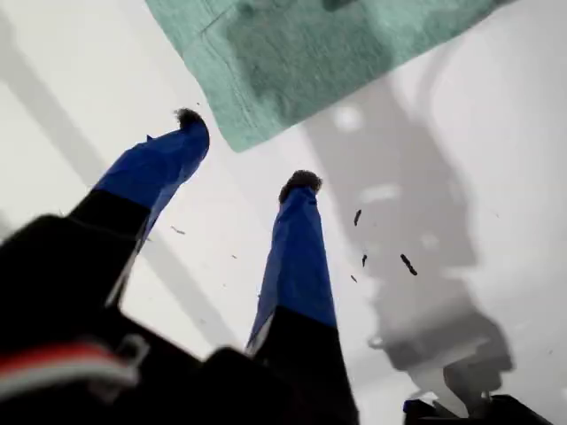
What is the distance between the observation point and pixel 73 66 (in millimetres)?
252

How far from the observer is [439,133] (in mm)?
197

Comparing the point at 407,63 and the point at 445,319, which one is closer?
the point at 407,63

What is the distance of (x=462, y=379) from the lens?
0.932ft

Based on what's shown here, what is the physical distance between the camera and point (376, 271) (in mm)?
257

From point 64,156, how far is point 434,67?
0.801 feet

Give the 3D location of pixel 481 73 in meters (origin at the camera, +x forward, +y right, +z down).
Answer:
(0.177, 0.081, -0.056)

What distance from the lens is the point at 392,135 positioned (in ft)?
0.674

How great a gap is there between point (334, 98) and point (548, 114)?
0.089 m

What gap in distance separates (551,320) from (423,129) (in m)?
0.129

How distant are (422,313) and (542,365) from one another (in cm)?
7.2

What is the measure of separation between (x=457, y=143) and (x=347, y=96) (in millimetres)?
54

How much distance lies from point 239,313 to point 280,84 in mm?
188

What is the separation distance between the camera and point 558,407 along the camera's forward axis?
0.883ft

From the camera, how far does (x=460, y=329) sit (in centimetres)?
26.0

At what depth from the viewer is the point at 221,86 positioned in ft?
0.734

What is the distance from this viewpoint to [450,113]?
191 millimetres

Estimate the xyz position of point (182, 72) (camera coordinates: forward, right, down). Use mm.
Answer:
(228, -51, -74)

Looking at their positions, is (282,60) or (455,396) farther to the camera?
(455,396)

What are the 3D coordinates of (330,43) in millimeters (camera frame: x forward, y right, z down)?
(191, 21, -74)

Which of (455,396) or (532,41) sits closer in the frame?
(532,41)
